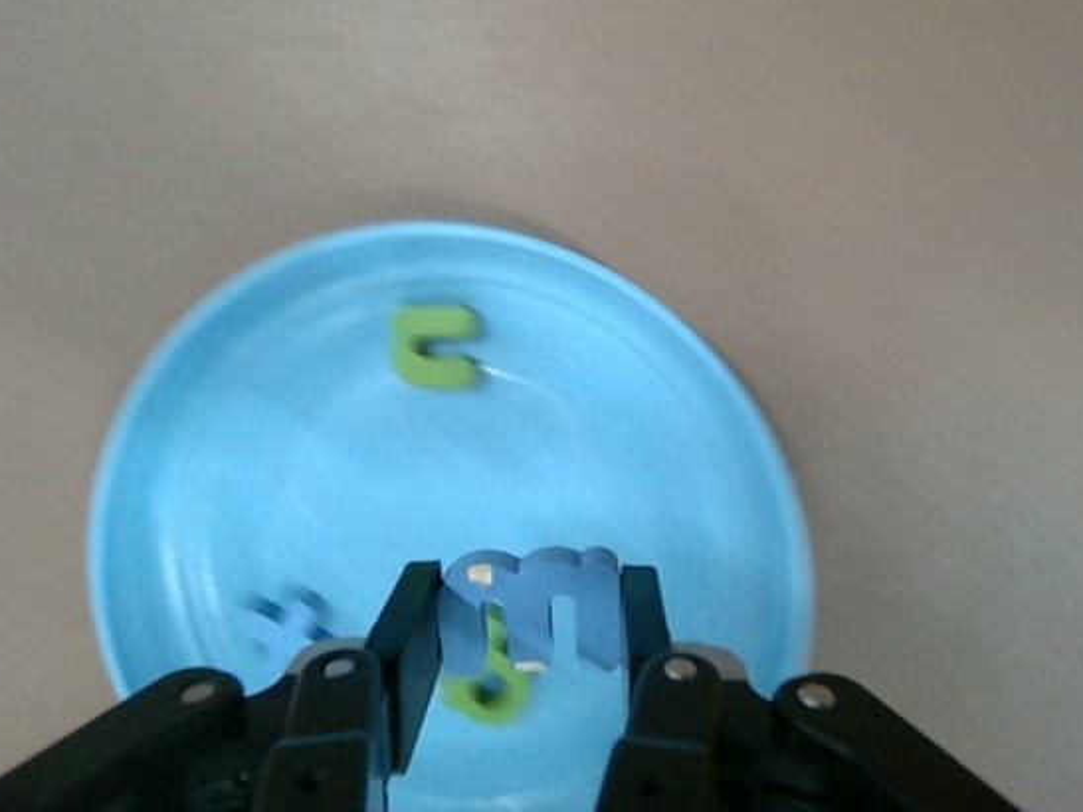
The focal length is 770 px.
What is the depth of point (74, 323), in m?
0.236
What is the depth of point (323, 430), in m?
0.228
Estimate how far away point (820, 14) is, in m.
0.210
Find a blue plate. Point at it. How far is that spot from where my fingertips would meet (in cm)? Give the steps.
Where the fingertips would meet: pixel (528, 635), depth ≈ 16.4 cm
Blue plate: pixel (274, 480), depth ≈ 23.0 cm
Ahead = object depth − fingertip depth = 23.0 − 16.4 = 6.6 cm
Right of the fingertips ≈ -8.1 cm
Down from the fingertips ≈ -2.2 cm
Distance = √(ahead² + right² + down²) = √(6.6² + (-8.1)² + (-2.2)²) = 10.7 cm
